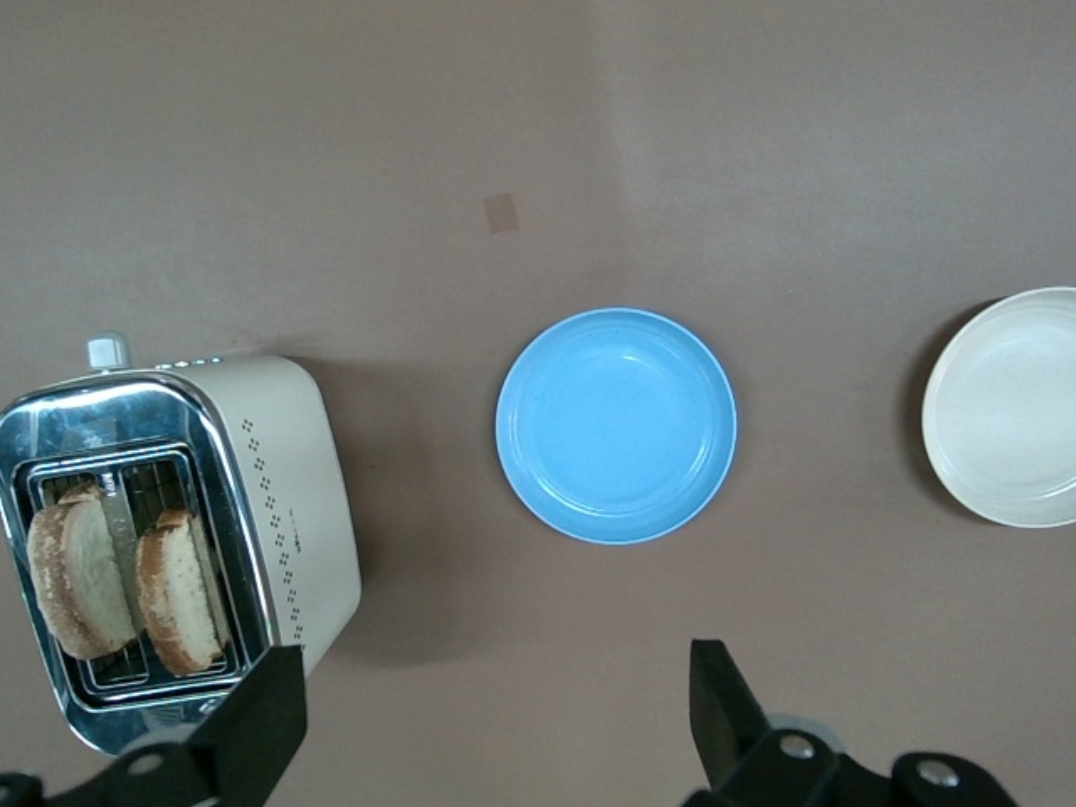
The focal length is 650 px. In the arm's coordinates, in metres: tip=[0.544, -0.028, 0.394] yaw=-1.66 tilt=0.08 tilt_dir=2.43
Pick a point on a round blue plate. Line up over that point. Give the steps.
Round blue plate: at (614, 407)
Spot straight below the gripper: (553, 412)
Gap right in the image ≈ 0.051 m
Gap up in the image ≈ 0.003 m
Image right, in the arm's axes = (cos(yaw), sin(yaw)) = (cos(-1.66), sin(-1.66)) = (-0.089, -0.996)
Image up, in the arm's axes = (-sin(yaw), cos(yaw)) = (0.996, -0.089)
Move = gap right × image right + gap up × image up = 0.051 × (-0.089, -0.996) + 0.003 × (0.996, -0.089) = (-0.002, -0.051) m
Goal = tip + move = (0.544, -0.028) + (-0.002, -0.051) = (0.542, -0.079) m
Distance to move = √((-0.002)² + (-0.051)²) = 0.051 m
Lined up to begin with (within 0.02 m)? 0.051 ≥ 0.02, so no
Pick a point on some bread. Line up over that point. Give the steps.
Bread: at (84, 609)
Spot straight below the gripper: (553, 412)
Gap right in the image ≈ -0.264 m
Gap up in the image ≈ -0.079 m
Image right, in the arm's axes = (cos(yaw), sin(yaw)) = (cos(-1.66), sin(-1.66)) = (-0.089, -0.996)
Image up, in the arm's axes = (-sin(yaw), cos(yaw)) = (0.996, -0.089)
Move = gap right × image right + gap up × image up = -0.264 × (-0.089, -0.996) + (-0.079) × (0.996, -0.089) = (-0.055, 0.270) m
Goal = tip + move = (0.544, -0.028) + (-0.055, 0.270) = (0.489, 0.242) m
Distance to move = √((-0.055)² + 0.270²) = 0.276 m
Lined up to begin with (within 0.02 m)? 0.276 ≥ 0.02, so no
